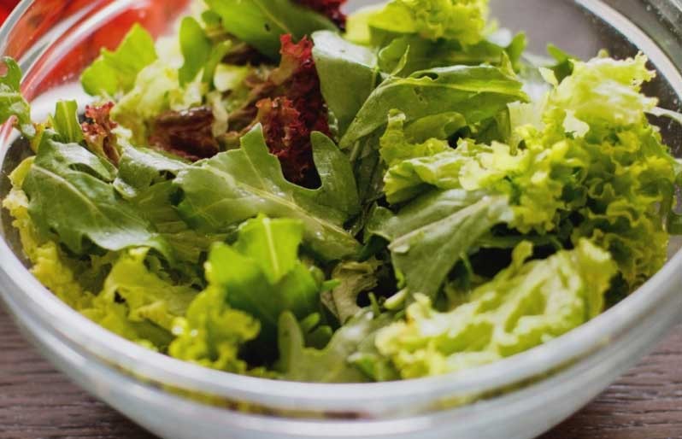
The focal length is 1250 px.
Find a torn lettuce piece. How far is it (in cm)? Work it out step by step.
Pixel: (501, 313)
Edges: (388, 360), (615, 266)
Size in pixels = √((615 - 388)² + (360 - 266)²) = 246 px
Physical size ≈ 7.7 cm
Depth = focal length · physical size / size in pixels = 1250 · 7.7 / 246 = 39.1 cm
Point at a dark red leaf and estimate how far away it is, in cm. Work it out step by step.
Pixel: (185, 133)
Edges: (152, 130), (214, 137)
Size in pixels = √((214 - 152)² + (137 - 130)²) = 62 px
Physical size ≈ 2.5 cm
Depth = focal length · physical size / size in pixels = 1250 · 2.5 / 62 = 50.4 cm
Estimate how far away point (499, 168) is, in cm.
40.9
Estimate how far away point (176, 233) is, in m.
0.446
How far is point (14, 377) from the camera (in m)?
0.495
